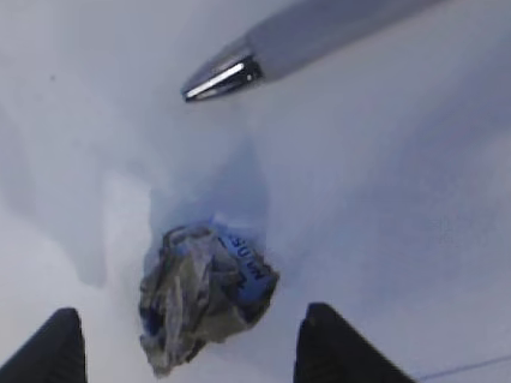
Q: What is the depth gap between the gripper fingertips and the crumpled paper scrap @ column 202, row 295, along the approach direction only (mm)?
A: 6
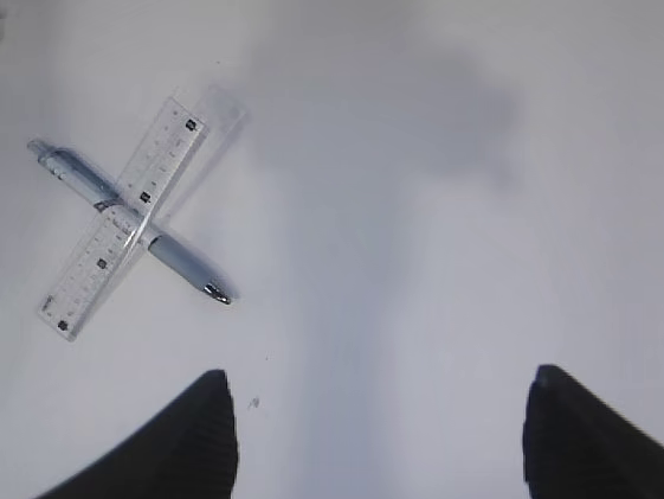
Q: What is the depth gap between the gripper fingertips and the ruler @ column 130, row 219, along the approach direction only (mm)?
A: 217
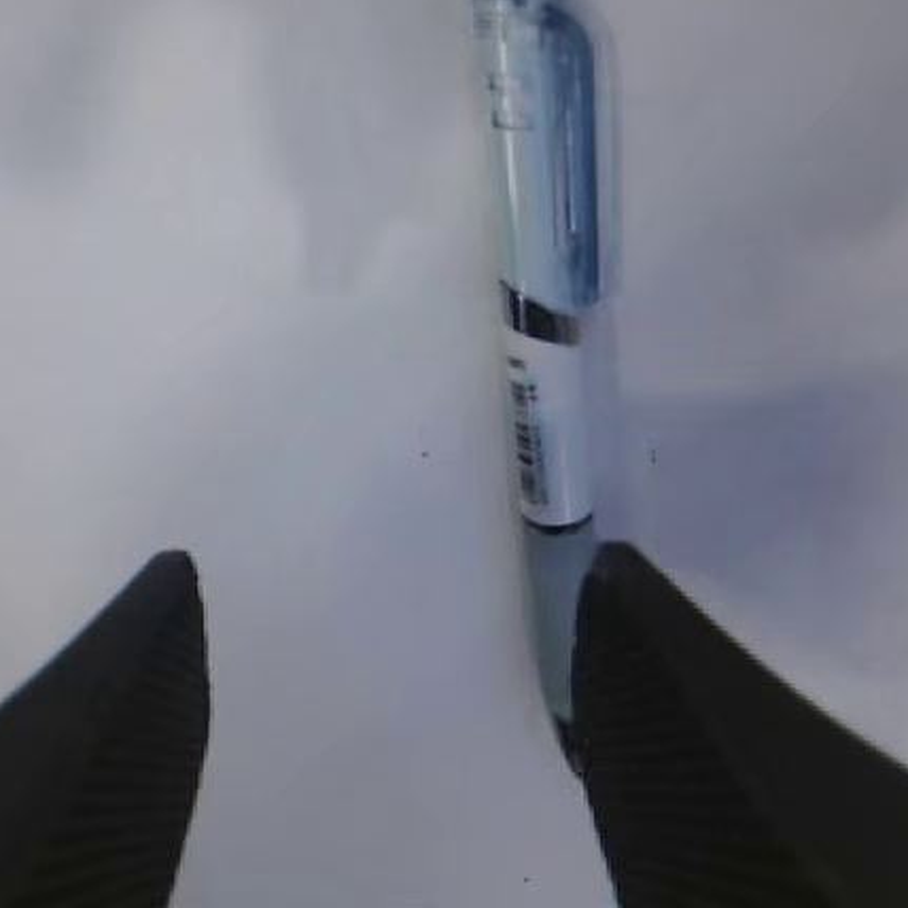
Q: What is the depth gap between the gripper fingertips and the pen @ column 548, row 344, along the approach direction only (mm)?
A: 42
